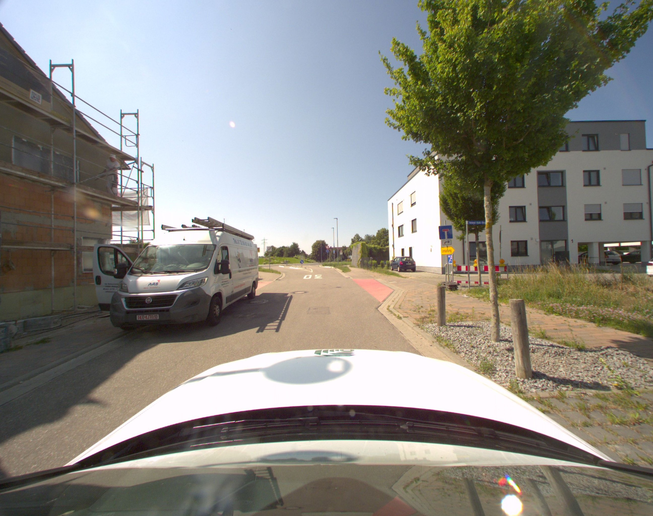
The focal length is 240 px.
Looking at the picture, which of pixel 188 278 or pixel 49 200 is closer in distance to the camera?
pixel 188 278

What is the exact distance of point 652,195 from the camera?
67.1 ft

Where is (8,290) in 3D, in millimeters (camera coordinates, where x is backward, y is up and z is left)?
(-7152, -992, 9431)

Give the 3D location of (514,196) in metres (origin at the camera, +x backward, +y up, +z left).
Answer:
(-20.17, 4.92, -15.14)

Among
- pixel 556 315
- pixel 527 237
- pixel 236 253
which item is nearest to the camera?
pixel 556 315

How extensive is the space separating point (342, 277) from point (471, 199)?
11.5m

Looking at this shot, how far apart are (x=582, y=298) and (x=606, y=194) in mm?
23188

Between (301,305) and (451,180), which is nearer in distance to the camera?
(451,180)

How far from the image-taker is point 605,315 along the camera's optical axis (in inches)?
191

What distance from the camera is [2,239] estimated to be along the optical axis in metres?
6.12

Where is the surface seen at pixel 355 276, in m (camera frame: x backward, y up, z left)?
(-19.99, -1.63, -2.00)

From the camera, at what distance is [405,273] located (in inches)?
808

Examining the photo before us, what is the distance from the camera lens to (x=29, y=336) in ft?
16.3

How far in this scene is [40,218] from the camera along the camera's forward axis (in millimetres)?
7960

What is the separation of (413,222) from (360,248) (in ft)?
36.2

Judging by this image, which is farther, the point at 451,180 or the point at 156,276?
the point at 156,276

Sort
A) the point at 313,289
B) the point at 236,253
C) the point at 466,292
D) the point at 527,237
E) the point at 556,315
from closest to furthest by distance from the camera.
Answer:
the point at 556,315
the point at 236,253
the point at 466,292
the point at 313,289
the point at 527,237

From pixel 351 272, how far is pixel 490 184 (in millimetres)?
20673

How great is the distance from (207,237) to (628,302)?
9680mm

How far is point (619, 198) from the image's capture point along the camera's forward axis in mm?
20385

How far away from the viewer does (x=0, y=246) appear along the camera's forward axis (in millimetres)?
6275

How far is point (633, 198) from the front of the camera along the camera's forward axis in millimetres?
20405

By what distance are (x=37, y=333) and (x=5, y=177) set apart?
5.21m
